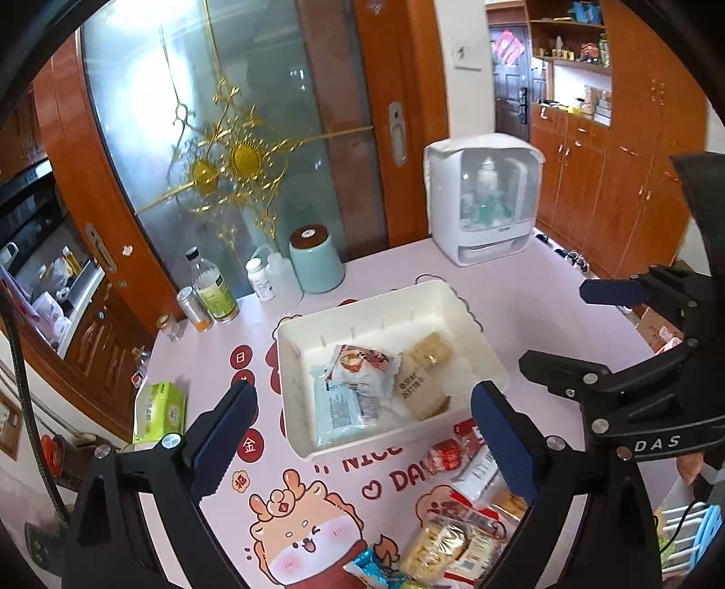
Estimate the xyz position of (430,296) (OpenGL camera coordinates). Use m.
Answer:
(0.132, 0.019, -0.516)

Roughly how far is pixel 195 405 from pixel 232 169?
503 millimetres

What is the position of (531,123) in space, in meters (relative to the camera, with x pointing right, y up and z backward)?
(1.338, 1.437, -1.517)

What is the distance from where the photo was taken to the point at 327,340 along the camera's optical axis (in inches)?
20.68

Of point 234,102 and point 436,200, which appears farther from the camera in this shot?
point 436,200

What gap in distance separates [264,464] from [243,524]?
4.52 inches

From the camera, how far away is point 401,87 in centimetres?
47.5

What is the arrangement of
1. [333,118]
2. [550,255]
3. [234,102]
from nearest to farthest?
[234,102] < [333,118] < [550,255]

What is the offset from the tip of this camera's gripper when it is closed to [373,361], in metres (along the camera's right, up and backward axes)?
(0.020, -0.046, -0.280)

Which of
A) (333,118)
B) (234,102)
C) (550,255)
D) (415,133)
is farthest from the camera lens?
(550,255)

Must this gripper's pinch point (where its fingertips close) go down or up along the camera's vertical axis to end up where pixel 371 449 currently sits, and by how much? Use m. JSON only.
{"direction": "down", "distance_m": 0.166}

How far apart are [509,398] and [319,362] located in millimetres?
345

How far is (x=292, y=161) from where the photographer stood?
545 mm

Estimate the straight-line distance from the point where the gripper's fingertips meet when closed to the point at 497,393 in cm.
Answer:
6.4

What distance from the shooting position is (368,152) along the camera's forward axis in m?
0.583

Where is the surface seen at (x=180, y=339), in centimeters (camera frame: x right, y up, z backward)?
(-46.9, -8.3, -61.2)

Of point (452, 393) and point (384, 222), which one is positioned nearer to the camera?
point (452, 393)

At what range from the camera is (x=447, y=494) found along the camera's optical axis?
12.37 inches

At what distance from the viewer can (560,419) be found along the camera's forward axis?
0.349 m

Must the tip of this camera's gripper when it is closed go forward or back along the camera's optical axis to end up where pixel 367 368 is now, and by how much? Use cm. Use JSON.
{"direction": "forward", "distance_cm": 27.0}

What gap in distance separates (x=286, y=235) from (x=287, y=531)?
2.048 ft

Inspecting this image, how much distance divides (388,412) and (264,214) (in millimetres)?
503

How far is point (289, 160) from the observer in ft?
1.777

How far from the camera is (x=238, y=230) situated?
2.013ft

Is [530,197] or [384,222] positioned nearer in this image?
[530,197]

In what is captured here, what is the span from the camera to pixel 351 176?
0.618 m

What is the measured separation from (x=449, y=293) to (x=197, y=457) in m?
0.468
